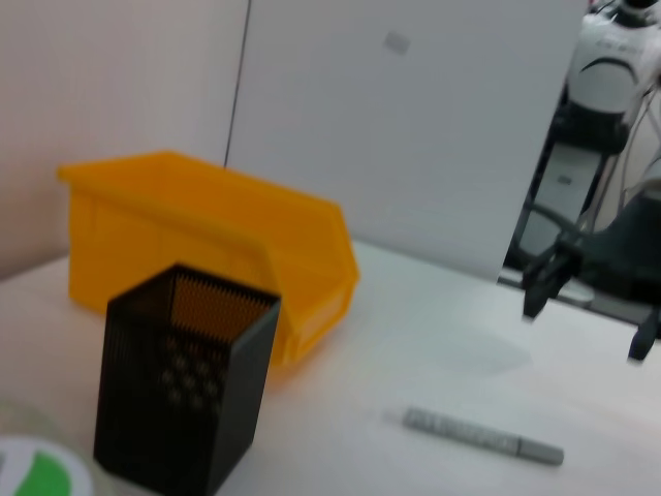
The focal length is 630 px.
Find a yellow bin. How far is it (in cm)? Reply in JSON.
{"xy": [206, 237], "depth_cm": 44.4}
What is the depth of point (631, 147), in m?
2.407
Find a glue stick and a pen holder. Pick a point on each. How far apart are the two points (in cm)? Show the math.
Glue stick: at (479, 434), depth ≈ 45.6 cm
Pen holder: at (187, 381), depth ≈ 32.4 cm
Difference in the image plane ≈ 19.3 cm
Depth difference = 45.6 − 32.4 = 13.2 cm
Straight-line distance = √(difference in the image plane² + depth difference²) = √(19.3² + 13.2²) = 23.4 cm
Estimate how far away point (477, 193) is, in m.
0.790
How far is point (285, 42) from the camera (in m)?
0.804
